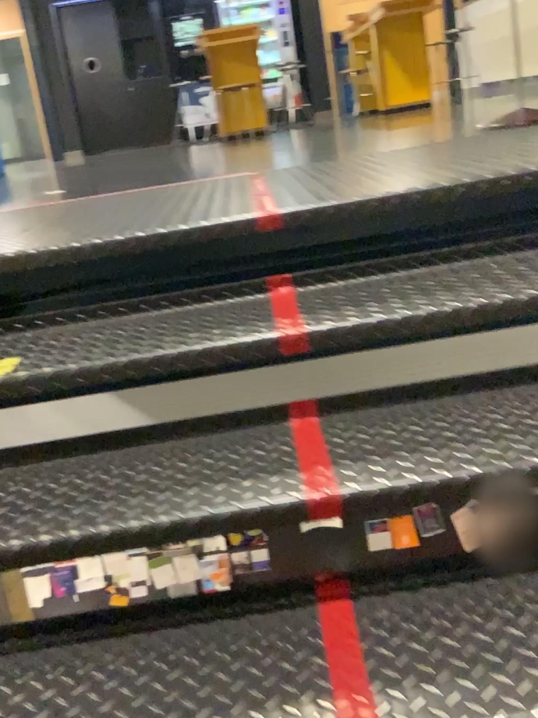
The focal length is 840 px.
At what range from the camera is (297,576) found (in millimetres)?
1284

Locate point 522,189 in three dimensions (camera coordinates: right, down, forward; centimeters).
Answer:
(53, -36, 178)

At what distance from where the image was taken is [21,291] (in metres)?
1.87

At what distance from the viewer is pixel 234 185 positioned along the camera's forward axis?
241 cm

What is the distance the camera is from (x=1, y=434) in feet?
7.83

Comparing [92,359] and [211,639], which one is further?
[92,359]

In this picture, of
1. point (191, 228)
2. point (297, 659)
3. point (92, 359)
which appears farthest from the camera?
point (191, 228)

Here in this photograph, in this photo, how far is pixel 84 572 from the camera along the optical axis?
1.26 m

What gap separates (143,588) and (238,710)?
27 cm

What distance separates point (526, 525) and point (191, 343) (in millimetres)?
632

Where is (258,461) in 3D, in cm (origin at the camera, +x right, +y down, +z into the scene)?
(-2, 17, 136)

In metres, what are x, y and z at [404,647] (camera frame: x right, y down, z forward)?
(0.18, 0.38, 1.13)

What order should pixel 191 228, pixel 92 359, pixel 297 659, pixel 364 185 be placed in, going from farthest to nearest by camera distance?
pixel 364 185 > pixel 191 228 > pixel 92 359 > pixel 297 659

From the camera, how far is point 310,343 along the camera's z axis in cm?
149

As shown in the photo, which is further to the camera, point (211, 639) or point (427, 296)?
point (427, 296)

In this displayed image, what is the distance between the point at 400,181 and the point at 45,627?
1.20m

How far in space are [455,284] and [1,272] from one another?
0.93 meters

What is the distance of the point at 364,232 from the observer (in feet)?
6.00

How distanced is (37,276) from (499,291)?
0.95 metres

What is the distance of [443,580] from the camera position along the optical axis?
127 cm

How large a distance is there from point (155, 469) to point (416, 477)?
43 centimetres

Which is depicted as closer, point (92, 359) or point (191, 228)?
point (92, 359)

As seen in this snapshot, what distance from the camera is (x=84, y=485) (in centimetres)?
139
